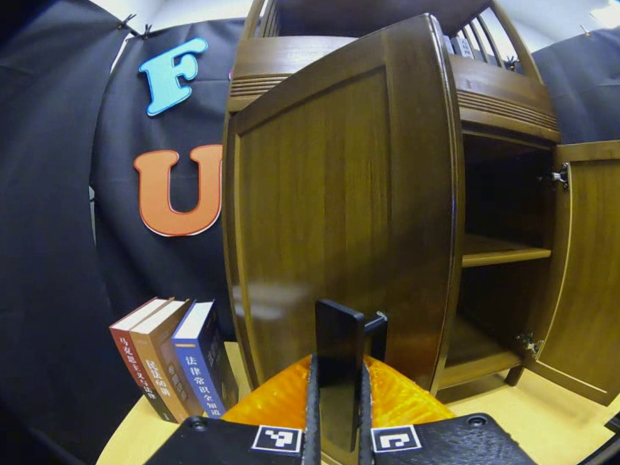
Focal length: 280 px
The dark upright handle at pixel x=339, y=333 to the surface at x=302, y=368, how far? Straight line: 3.0 centimeters.
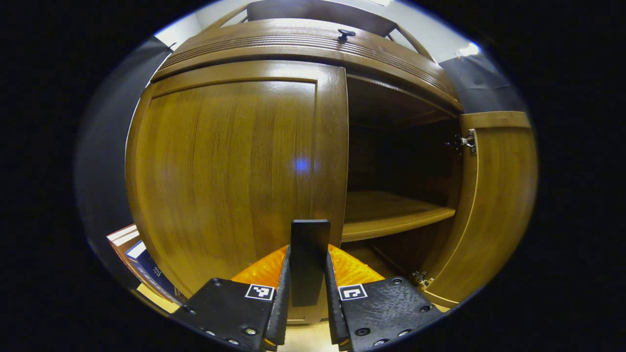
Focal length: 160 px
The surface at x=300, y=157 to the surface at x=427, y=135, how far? Straight line: 34.6 centimeters.
